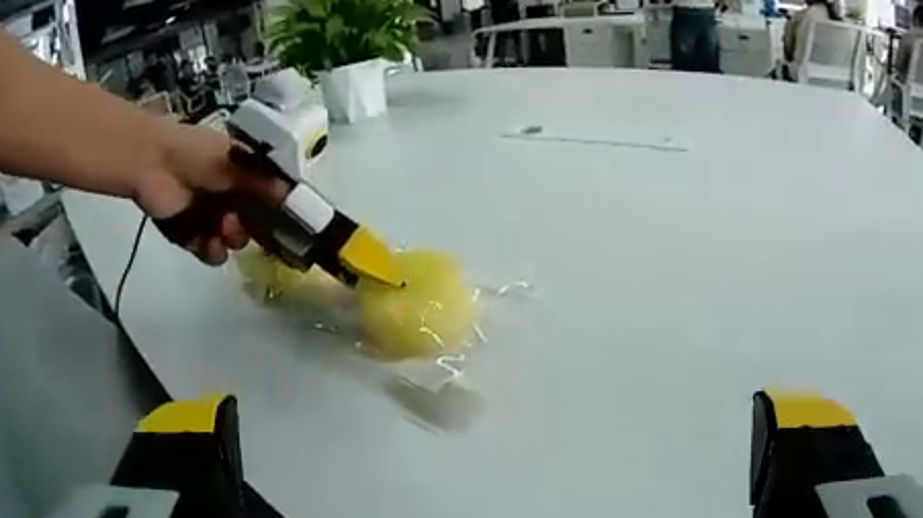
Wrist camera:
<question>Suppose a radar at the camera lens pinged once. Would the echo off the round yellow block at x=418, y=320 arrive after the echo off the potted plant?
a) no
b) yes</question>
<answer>a) no</answer>
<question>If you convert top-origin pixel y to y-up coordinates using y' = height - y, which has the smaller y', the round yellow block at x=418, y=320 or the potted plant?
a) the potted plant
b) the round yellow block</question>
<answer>b) the round yellow block</answer>
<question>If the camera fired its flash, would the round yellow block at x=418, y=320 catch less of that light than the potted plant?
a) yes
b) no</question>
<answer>b) no</answer>
